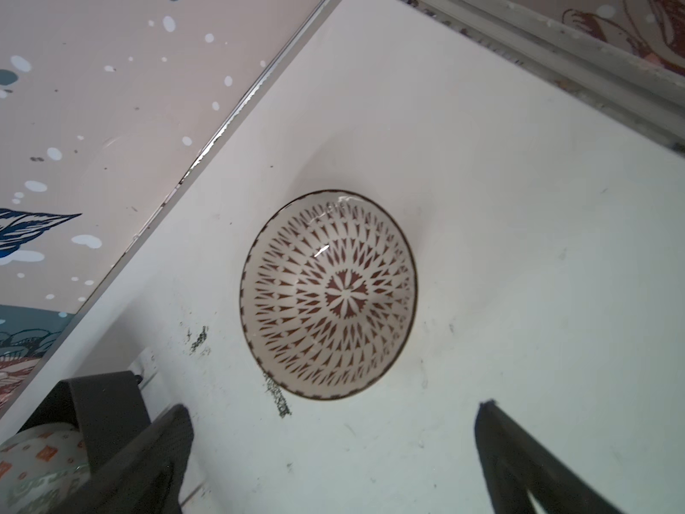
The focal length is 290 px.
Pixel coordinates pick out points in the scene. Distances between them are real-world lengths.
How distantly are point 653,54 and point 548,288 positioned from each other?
18.8cm

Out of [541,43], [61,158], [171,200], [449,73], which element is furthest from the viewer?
[171,200]

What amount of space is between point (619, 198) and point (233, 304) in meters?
0.287

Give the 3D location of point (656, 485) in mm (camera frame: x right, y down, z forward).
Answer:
(153, 104, 147)

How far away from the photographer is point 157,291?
30.4cm

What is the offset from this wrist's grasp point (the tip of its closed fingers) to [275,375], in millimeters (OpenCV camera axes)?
(-36, 17, 77)

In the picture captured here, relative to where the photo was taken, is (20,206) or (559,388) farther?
(20,206)

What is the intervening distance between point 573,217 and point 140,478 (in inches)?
9.11

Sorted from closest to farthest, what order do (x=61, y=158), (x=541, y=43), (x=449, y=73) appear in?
1. (x=449, y=73)
2. (x=541, y=43)
3. (x=61, y=158)

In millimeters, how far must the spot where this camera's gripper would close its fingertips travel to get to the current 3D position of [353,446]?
131

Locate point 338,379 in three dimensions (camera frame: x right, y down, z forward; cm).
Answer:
(-0.3, 6.6, 16.9)

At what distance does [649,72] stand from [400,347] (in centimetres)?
26.9

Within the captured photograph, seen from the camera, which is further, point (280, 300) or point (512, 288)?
point (280, 300)

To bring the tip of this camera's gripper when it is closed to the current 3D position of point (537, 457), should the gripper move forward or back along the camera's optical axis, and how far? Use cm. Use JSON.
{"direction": "back", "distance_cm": 2.5}

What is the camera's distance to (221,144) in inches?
12.39

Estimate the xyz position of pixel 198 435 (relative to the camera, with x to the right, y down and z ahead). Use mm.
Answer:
(-127, 147, 251)

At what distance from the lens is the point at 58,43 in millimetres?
220

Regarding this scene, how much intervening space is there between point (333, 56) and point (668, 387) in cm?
32.1

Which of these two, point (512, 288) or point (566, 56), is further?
point (566, 56)

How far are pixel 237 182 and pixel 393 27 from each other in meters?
0.197

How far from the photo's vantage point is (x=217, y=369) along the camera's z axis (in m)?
0.256

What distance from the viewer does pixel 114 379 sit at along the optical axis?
24.5 centimetres

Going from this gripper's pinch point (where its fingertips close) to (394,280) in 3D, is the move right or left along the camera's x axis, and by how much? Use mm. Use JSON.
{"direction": "right", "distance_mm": 38}

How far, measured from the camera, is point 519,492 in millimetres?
78

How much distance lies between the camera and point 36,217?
11.37 inches

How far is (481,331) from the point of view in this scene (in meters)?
0.186

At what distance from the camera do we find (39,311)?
35.5 cm
